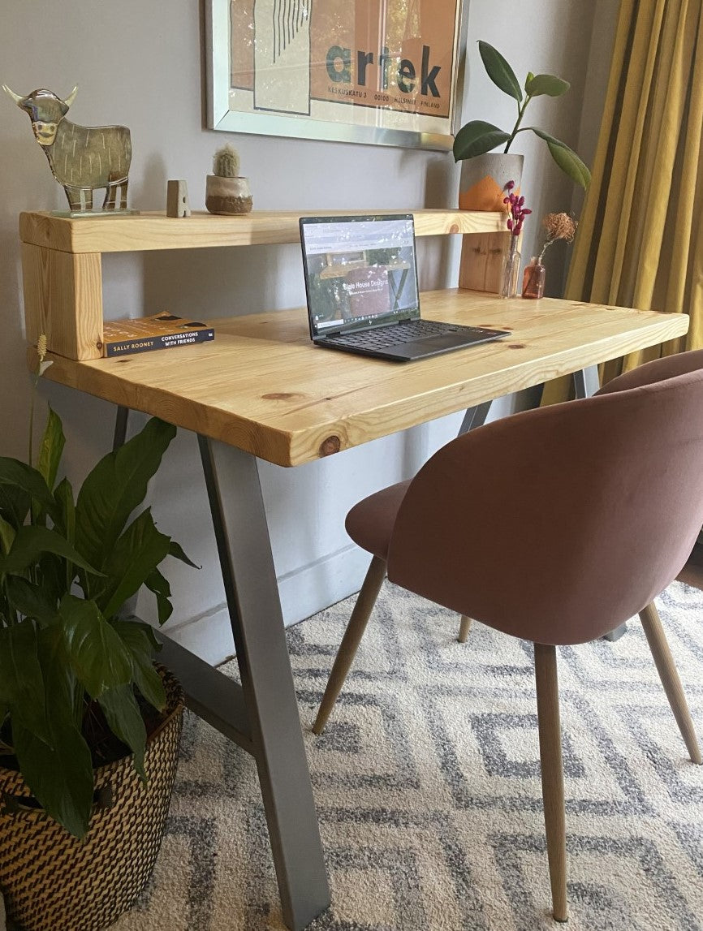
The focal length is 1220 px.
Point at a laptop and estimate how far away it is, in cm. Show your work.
Position in the image: (373, 290)
Opposite edges: (299, 221), (439, 353)
Apparent span = √((439 - 299)² + (353 - 221)²) = 192 px
Physical span ≈ 36.0 cm
Distance from the camera = focal length · physical span / apparent span = 1220 · 36.0 / 192 = 228.8 cm
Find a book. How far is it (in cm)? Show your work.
Position in the image: (152, 334)
Opposite edges: (102, 338), (213, 329)
Apparent span = √((213 - 102)² + (338 - 329)²) = 111 px
Physical span ≈ 19.4 cm
Distance from the camera = focal length · physical span / apparent span = 1220 · 19.4 / 111 = 213.2 cm
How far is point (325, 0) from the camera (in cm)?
241.6
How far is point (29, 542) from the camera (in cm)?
177.6
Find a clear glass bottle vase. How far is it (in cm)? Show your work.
Position in the image: (511, 271)
Opposite edges: (507, 296), (513, 236)
Apparent span = √((513 - 507)² + (296 - 236)²) = 60 px
Physical span ≈ 13.8 cm
Distance from the camera = focal length · physical span / apparent span = 1220 · 13.8 / 60 = 280.6 cm
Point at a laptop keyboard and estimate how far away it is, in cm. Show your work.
Position in the image: (398, 334)
Opposite edges: (329, 339), (479, 329)
Apparent span = √((479 - 329)² + (339 - 329)²) = 150 px
Physical span ≈ 27.9 cm
Distance from the camera = focal length · physical span / apparent span = 1220 · 27.9 / 150 = 226.9 cm
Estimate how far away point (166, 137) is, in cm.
224.4
